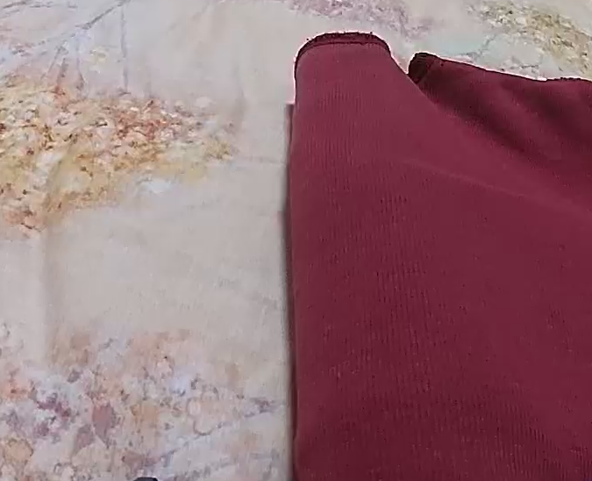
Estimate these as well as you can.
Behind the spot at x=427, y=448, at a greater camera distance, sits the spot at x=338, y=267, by 5.1 cm.
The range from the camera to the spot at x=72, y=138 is 26.6 cm.
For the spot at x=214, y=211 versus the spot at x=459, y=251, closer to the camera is the spot at x=459, y=251.
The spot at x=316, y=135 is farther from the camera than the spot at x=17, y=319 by 5.8 cm.
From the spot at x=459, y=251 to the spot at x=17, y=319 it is 13.5 cm.
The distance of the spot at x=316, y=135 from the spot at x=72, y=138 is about 10.5 cm.
